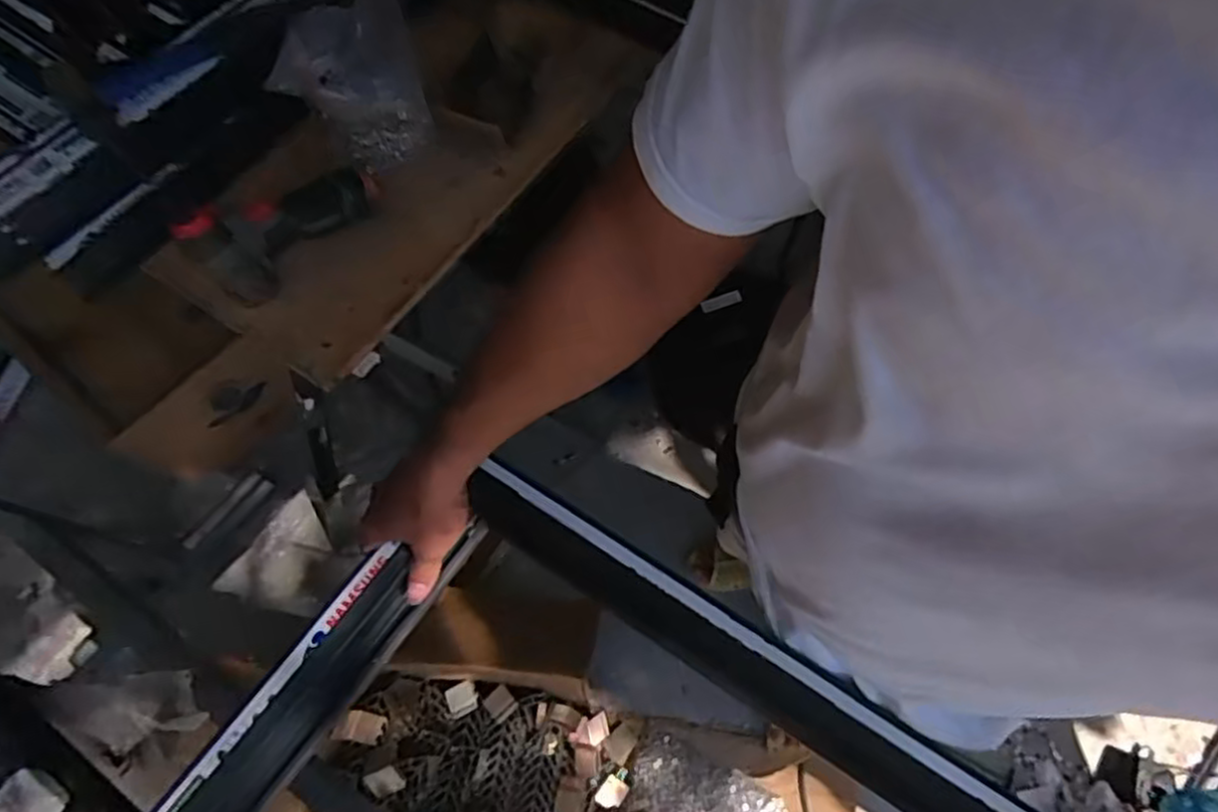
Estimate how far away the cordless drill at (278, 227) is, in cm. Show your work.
Edge pixels: (175, 243), (378, 186)
True span ≈ 21.2 cm
Span in pixels = √((378 - 175)² + (243 - 186)²) = 211 px
Focal length ≈ 720 px
Distance from the camera = focal length × true span / span in pixels = 720 × 21.2 / 211 = 72.3 cm
